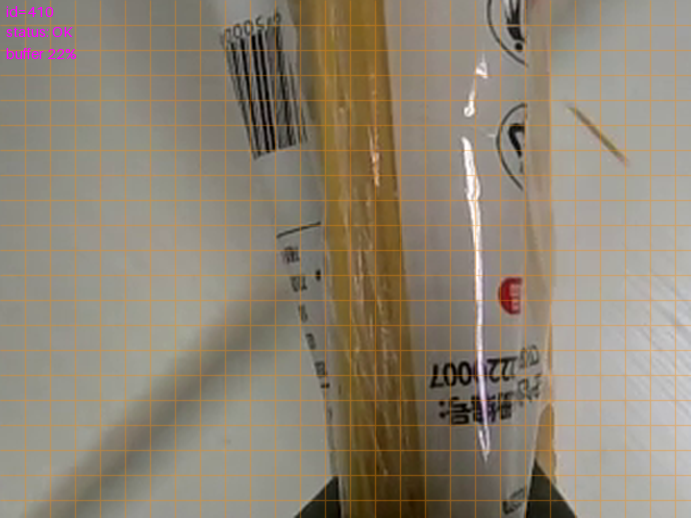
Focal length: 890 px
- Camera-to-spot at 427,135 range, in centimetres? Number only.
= 10.0
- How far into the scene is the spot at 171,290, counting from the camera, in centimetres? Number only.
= 26.9
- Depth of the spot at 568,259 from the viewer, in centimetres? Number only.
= 31.3
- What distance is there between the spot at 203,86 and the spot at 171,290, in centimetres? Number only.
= 6.2
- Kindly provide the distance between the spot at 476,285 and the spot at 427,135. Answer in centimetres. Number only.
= 1.7
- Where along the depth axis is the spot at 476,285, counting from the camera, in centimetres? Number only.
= 9.9
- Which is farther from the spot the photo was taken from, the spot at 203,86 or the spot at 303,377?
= spot at 303,377
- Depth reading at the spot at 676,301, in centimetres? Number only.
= 30.1
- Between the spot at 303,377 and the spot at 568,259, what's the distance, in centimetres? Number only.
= 10.5
